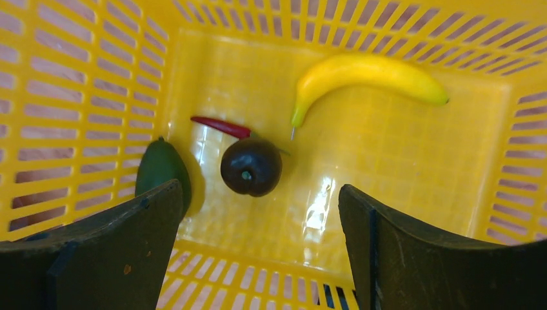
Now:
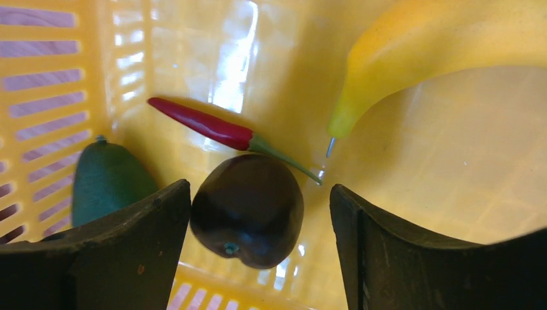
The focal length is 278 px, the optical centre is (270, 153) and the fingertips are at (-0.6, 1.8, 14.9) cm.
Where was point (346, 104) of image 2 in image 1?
[298, 106]
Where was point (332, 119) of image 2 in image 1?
[292, 116]
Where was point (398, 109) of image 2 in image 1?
[323, 113]
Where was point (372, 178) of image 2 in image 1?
[315, 151]
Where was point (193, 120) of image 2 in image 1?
[218, 124]
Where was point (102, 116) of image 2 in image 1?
[162, 128]
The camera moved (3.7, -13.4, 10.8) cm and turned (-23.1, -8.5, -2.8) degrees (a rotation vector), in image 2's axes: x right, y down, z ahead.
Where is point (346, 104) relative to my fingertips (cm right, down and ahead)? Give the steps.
Match in image 1: (298, 106)
Lens distortion: small
Without the rotation = (298, 106) rotated by (23.1, 8.5, 2.8) degrees = (356, -26)
Disparity in y = -26 - 104 = -130 px
Pixels from centre = -26 - 153 = -179 px
Depth = (focal length × move down - pixels from centre × move ahead) / disparity = (278 × (-13.4) - (-179) × 10.8) / (-130) = (-3725.2 - (-1933.2)) / (-130) = -1792 / (-130) = 13.8 cm
Right of the camera = (x - centre x) × depth / focal length = (346 - 270) × 13.8 / 278 = 3.8 cm
Down from the camera = (y - centre y) × depth / focal length = (104 - 153) × 13.8 / 278 = -2.4 cm
Offset = (right, down, depth) - fingertips = (3.8, -2.4, 13.8) - (-0.6, 1.8, 14.9) = (4.4, -4.2, -1.1) cm
Would the fingertips close on that exact spot? no
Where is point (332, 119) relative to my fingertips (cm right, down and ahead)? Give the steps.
Match in image 1: (292, 116)
Lens distortion: small
Without the rotation = (292, 116) rotated by (23.1, 8.5, 2.8) degrees = (347, -12)
Disparity in y = -12 - 119 = -131 px
Pixels from centre = -12 - 153 = -165 px
Depth = (focal length × move down - pixels from centre × move ahead) / disparity = (278 × (-13.4) - (-165) × 10.8) / (-131) = (-3725.2 - (-1782)) / (-131) = -1943.2 / (-131) = 14.8 cm
Right of the camera = (x - centre x) × depth / focal length = (332 - 270) × 14.8 / 278 = 3.3 cm
Down from the camera = (y - centre y) × depth / focal length = (119 - 153) × 14.8 / 278 = -1.8 cm
Offset = (right, down, depth) - fingertips = (3.3, -1.8, 14.8) - (-0.6, 1.8, 14.9) = (3.9, -3.6, -0.1) cm
Would the fingertips close on that exact spot? no
